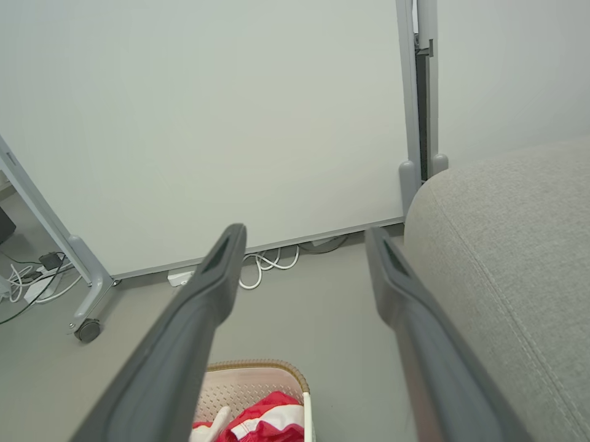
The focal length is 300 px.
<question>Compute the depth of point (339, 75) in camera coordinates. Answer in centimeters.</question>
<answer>I'd estimate 63.1 centimeters.</answer>
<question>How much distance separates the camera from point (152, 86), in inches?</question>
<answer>Roughly 25.8 inches.</answer>
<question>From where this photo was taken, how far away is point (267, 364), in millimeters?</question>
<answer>Approximately 468 millimeters.</answer>
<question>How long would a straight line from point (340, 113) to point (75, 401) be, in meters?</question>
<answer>It comes to 0.898 meters.</answer>
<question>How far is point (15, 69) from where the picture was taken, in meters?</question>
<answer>Approximately 0.638 meters.</answer>
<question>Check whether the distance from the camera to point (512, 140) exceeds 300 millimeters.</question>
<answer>yep</answer>
